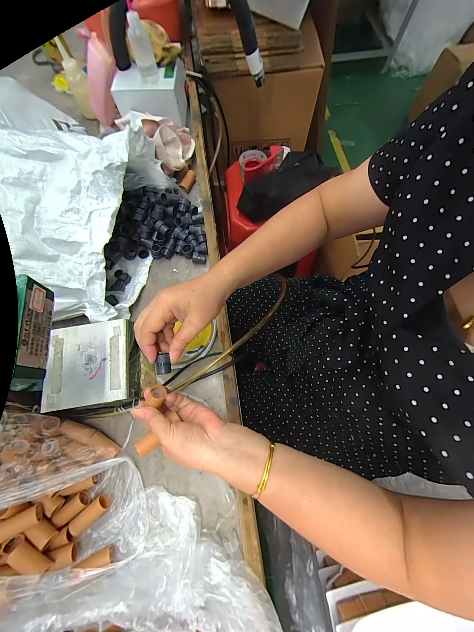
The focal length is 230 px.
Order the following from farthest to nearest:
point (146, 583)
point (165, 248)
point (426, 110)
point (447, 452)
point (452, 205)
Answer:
1. point (165, 248)
2. point (146, 583)
3. point (426, 110)
4. point (452, 205)
5. point (447, 452)

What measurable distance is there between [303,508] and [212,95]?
36.87 inches

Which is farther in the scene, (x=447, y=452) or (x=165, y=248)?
(x=165, y=248)

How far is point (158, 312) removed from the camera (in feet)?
0.835

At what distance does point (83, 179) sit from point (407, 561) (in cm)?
57.1

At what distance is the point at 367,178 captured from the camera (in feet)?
0.893

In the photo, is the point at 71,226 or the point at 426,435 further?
the point at 71,226

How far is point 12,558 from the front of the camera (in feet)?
0.888

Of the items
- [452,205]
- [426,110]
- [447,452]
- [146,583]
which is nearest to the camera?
[447,452]

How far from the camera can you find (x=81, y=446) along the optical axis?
325 mm

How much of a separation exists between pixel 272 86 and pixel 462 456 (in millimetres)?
897

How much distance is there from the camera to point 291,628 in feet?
1.487

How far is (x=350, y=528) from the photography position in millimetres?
223

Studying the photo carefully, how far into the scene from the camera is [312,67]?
0.614 meters

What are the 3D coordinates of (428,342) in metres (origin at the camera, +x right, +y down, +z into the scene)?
(0.140, 0.019, 0.171)

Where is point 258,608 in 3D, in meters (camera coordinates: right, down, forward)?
(0.023, 0.313, 0.250)

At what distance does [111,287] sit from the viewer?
1.348 ft

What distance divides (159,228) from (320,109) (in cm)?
80.1

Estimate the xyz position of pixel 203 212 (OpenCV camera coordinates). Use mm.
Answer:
(-68, -209, 471)

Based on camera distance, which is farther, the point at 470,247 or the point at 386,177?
the point at 386,177

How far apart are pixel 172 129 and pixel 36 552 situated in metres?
0.698

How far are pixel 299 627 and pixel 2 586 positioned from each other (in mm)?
513

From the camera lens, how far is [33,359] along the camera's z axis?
0.669ft
